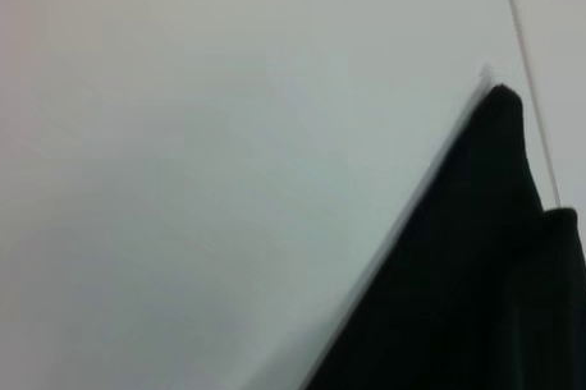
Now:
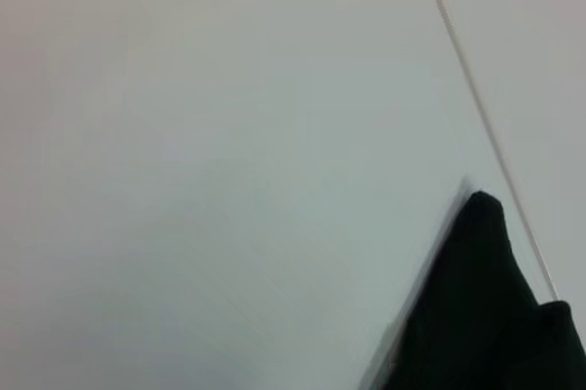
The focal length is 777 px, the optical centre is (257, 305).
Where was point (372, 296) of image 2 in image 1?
[384, 179]
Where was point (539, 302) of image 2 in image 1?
[544, 208]
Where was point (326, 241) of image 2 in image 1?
[343, 113]
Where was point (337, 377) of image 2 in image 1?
[341, 258]
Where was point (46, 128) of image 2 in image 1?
out of view
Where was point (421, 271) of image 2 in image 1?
[434, 160]
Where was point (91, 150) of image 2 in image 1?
out of view
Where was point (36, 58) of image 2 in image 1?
out of view
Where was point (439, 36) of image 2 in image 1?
out of view
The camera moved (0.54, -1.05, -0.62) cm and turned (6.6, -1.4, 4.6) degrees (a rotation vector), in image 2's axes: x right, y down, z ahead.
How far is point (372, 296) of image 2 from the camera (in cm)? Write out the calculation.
Match in image 1: (384, 179)
Lens distortion: small
Without the rotation = (384, 179) rotated by (-6.6, 1.4, -4.6) degrees = (395, 259)
Disparity in y = 259 - 296 = -37 px
Pixels from centre = 259 - 305 = -46 px
Depth = (focal length * move down - pixels from centre * move ahead) / disparity = (777 * (-1.05) - (-46) * (-0.62)) / (-37) = (-815.85 - 28.52) / (-37) = -844.37 / (-37) = 22.8 cm
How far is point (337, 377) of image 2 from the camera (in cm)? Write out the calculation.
Match in image 1: (341, 258)
Lens distortion: small
Without the rotation = (341, 258) rotated by (-6.6, 1.4, -4.6) degrees = (360, 340)
Disparity in y = 340 - 377 = -37 px
Pixels from centre = 340 - 305 = 35 px
Depth = (focal length * move down - pixels from centre * move ahead) / disparity = (777 * (-1.05) - 35 * (-0.62)) / (-37) = (-815.85 - (-21.7)) / (-37) = -794.15 / (-37) = 21.5 cm
